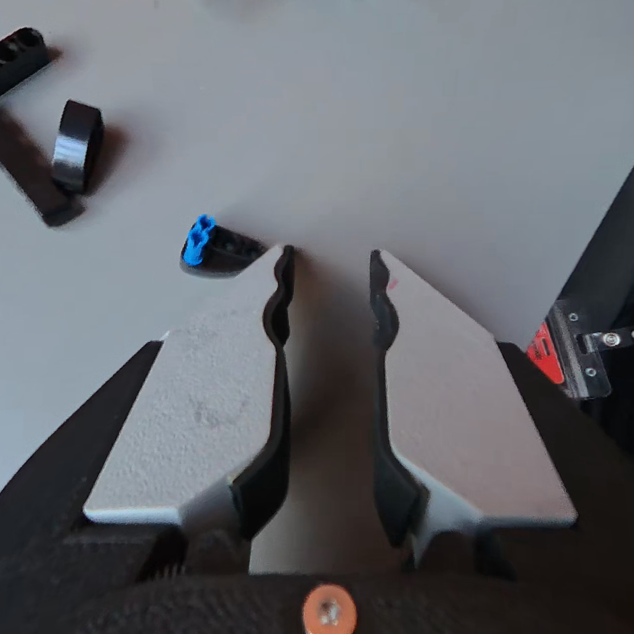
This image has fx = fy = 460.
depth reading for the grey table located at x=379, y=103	179 millimetres
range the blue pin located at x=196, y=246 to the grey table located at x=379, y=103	100 millimetres
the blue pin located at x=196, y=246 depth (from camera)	134 millimetres
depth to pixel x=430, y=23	195 millimetres
